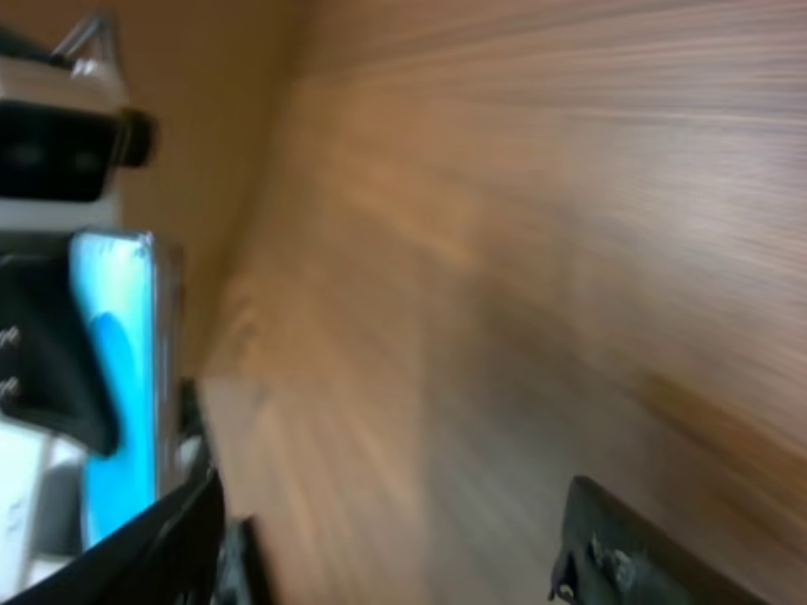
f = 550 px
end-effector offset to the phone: left: 7.8 centimetres / up: 1.5 centimetres / forward: 7.4 centimetres
